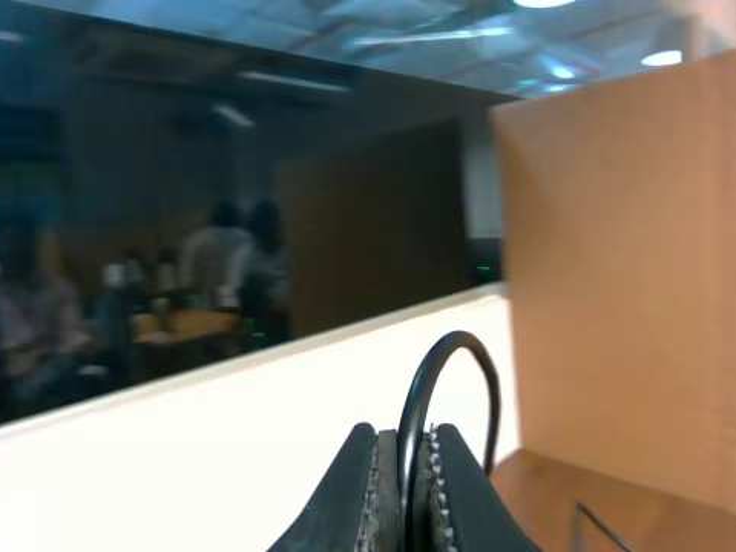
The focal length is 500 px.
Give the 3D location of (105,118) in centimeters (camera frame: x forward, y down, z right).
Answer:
(68.2, -20.7, -34.5)

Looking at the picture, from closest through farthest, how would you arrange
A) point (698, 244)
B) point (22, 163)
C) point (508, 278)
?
point (22, 163)
point (698, 244)
point (508, 278)

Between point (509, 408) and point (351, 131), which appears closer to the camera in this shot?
point (351, 131)

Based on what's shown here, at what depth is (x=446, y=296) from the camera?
1.028 meters

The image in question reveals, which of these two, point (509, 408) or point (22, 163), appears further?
point (509, 408)

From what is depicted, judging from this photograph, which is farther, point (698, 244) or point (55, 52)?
point (698, 244)

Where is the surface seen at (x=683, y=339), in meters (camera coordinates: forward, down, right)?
(0.830, 0.112, 0.554)

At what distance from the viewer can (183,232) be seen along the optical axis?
2.412 ft

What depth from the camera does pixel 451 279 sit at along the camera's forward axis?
1041 millimetres

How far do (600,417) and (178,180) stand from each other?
88.6 centimetres

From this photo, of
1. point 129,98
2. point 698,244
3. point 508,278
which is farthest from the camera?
point 508,278

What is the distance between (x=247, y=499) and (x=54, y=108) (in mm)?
559

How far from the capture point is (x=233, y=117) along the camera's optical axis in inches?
30.74

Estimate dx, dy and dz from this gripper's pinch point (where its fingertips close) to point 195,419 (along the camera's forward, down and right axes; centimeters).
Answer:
(54.1, 14.5, -22.0)

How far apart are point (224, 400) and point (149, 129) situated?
388 millimetres

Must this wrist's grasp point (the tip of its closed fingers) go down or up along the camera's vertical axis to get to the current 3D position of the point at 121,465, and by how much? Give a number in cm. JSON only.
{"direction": "down", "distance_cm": 17.9}

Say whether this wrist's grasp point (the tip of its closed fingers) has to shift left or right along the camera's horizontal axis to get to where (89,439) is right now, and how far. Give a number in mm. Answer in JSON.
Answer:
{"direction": "left", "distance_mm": 306}

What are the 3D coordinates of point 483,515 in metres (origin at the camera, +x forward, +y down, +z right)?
(0.062, 0.030, 0.015)

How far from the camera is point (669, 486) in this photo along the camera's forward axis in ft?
2.925

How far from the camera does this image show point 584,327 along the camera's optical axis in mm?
963

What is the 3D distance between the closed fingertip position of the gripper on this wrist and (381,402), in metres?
0.775

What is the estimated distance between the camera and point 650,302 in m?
0.860

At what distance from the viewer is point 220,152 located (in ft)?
2.519

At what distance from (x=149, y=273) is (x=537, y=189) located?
71.8 centimetres

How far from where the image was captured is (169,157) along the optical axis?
0.728m

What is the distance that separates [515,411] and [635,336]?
34.2 cm

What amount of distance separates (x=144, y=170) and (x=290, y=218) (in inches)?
8.78
